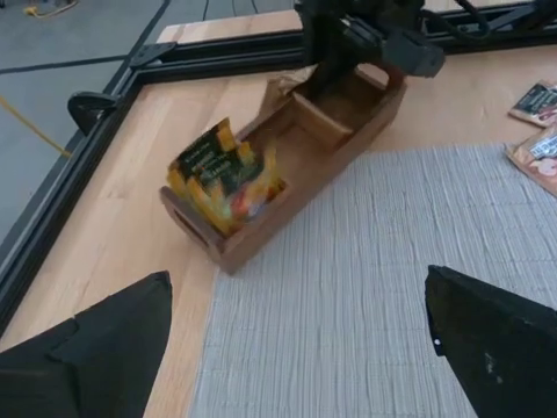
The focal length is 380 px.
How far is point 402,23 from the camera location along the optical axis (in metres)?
0.330

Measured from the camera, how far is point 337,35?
338 millimetres

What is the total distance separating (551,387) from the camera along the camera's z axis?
0.066 metres

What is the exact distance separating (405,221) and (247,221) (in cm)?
13.6

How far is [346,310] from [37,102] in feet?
8.914

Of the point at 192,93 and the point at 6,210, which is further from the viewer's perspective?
the point at 6,210

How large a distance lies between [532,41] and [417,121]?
0.183 meters

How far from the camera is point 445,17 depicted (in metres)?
0.478

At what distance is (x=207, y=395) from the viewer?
0.263 m

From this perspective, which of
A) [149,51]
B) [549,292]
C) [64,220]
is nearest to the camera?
[549,292]

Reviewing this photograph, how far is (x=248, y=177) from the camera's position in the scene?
12.01 inches

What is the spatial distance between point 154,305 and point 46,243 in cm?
35.1

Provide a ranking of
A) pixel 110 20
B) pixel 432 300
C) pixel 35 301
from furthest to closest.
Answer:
pixel 110 20
pixel 35 301
pixel 432 300

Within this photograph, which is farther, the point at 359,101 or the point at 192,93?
the point at 192,93

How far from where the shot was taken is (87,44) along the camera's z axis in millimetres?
2754

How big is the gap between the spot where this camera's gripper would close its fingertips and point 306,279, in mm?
203

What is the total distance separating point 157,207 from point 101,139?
0.483 feet

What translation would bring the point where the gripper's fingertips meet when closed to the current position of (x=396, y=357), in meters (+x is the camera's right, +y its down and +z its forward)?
(0.076, 0.081, 0.150)

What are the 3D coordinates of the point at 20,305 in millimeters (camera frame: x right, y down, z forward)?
(-242, 91, 336)

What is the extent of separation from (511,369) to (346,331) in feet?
0.685

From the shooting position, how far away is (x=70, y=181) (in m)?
0.415

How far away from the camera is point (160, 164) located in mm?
430

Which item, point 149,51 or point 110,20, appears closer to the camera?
point 149,51

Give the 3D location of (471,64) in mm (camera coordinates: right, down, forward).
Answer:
(225, -169, 450)

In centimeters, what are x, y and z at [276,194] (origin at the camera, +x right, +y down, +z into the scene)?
(-0.2, -1.2, 32.1)

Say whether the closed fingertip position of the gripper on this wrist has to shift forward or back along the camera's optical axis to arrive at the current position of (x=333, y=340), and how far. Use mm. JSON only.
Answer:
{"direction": "forward", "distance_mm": 163}

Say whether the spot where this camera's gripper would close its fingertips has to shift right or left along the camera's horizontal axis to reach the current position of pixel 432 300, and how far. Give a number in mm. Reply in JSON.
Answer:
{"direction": "right", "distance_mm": 37}
